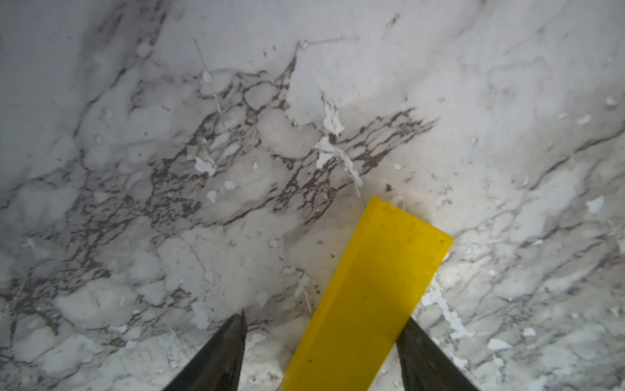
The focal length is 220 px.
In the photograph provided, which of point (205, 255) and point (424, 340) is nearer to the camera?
point (424, 340)

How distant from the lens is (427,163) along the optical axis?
0.087m

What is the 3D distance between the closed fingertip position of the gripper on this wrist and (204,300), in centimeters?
5.2

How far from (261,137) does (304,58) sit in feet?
0.107

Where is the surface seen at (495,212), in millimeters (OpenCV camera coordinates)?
(73, 5, 89)

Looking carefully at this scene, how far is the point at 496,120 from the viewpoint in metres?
0.083

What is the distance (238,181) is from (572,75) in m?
0.131

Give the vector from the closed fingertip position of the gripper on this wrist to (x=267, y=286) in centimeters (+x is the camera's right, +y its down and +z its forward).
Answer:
(-2.2, -1.4, 0.3)

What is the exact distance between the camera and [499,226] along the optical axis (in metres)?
0.090

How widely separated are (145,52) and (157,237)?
0.232 feet

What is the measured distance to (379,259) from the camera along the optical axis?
76 mm

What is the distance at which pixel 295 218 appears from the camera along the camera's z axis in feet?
0.306

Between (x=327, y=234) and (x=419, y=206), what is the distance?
0.129ft

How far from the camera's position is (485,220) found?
3.52 inches

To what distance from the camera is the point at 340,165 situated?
8.9cm

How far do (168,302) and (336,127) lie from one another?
106mm

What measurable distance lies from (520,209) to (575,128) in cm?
3.4

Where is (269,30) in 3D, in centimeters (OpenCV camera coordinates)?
(-1.7, -5.9, 8.2)

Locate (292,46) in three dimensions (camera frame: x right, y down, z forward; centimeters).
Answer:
(-0.9, -5.4, 8.3)

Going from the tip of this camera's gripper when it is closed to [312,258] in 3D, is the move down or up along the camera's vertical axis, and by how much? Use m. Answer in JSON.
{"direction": "up", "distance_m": 0.026}

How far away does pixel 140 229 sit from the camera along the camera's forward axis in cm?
9.7

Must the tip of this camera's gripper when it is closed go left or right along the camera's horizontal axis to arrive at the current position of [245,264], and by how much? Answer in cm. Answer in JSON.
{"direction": "left", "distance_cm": 3.1}

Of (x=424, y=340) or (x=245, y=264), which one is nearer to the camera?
(x=424, y=340)

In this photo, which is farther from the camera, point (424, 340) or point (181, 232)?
point (181, 232)

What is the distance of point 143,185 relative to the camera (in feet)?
0.309
